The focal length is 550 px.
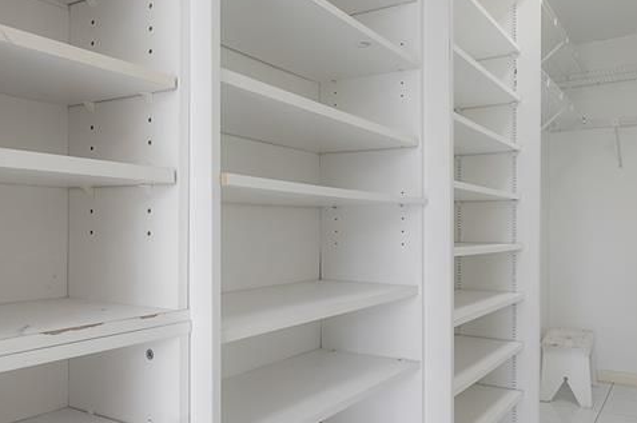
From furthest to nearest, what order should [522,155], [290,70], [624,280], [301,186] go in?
[624,280]
[522,155]
[290,70]
[301,186]

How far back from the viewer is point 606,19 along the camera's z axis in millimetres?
3692

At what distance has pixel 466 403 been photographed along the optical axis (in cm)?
215

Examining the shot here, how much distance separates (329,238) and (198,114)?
93cm

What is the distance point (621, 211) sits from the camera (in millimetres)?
4047

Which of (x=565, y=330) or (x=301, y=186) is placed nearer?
(x=301, y=186)

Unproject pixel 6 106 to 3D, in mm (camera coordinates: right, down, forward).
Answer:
(-513, -170, 961)

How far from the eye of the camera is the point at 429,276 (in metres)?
1.50

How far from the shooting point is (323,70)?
1653mm

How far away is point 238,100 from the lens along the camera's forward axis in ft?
3.65

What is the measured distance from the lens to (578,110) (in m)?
4.03

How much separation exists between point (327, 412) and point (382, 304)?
458 mm

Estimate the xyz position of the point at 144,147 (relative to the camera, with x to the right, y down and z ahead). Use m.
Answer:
(-0.28, -0.10, 0.91)

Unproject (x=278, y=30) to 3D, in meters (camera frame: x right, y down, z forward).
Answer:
(-0.09, -0.43, 1.35)

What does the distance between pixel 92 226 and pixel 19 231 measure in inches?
4.4

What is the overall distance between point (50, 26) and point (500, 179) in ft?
6.32

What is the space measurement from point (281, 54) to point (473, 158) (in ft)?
4.24

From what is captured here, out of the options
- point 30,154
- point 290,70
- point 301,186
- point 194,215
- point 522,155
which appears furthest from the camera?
point 522,155

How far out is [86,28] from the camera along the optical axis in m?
1.01

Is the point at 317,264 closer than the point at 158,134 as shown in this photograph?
No

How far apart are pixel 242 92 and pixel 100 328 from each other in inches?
19.3

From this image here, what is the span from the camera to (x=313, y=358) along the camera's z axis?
63.9 inches
